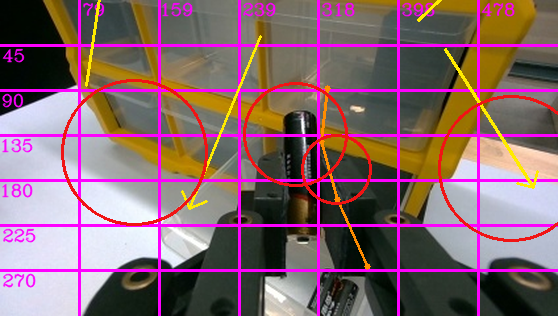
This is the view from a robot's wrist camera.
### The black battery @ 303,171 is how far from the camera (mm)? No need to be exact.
85

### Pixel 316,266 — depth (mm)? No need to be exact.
246

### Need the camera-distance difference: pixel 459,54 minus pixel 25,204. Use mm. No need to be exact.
-179

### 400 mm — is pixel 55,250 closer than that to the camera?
Yes.

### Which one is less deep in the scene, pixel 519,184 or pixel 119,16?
pixel 119,16

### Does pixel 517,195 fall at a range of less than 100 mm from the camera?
No.

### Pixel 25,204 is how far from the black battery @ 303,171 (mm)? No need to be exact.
373

